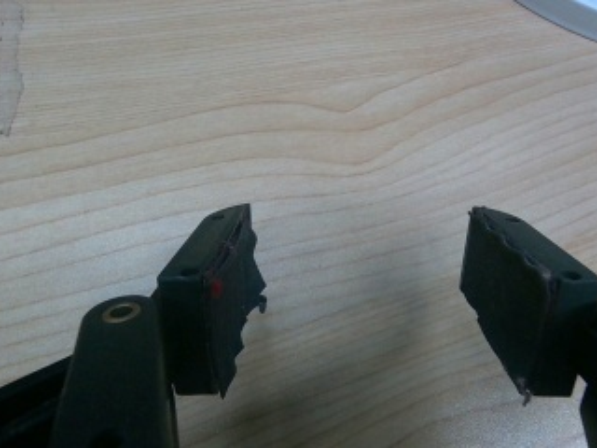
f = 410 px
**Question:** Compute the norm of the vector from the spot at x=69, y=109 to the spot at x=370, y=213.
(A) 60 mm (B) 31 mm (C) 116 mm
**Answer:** (C)

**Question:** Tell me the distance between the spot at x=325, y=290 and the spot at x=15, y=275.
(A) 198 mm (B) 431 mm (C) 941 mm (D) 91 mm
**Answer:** (D)

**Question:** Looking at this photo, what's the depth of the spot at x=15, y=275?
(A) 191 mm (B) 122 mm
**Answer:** (B)

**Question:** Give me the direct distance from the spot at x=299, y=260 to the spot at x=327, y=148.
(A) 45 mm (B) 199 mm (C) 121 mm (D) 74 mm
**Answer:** (A)

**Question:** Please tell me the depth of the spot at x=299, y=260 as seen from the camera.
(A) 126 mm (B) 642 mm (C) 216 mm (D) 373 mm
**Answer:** (A)

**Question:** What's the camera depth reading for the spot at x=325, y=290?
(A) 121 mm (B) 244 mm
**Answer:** (A)

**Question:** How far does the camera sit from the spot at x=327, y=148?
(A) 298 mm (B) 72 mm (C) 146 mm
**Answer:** (C)

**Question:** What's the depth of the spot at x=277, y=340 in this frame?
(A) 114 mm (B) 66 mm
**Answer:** (A)

